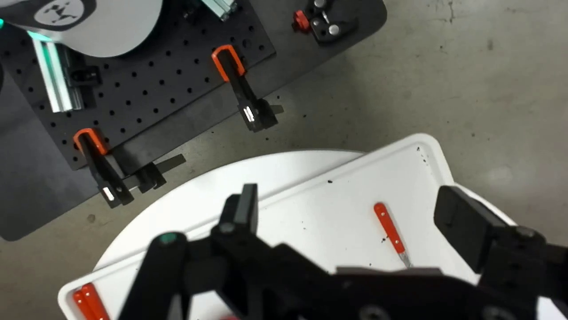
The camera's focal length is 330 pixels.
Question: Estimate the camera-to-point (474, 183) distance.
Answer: Approximately 130.4 cm.

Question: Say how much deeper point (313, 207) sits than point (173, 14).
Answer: Approximately 10.9 cm.

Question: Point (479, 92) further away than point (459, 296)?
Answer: Yes.

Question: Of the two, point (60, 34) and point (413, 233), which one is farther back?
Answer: Point (413, 233).

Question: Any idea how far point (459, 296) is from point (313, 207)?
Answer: Approximately 42.9 cm.

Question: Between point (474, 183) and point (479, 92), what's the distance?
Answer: Approximately 35.5 cm.

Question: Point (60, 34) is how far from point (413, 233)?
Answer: Approximately 55.1 cm.

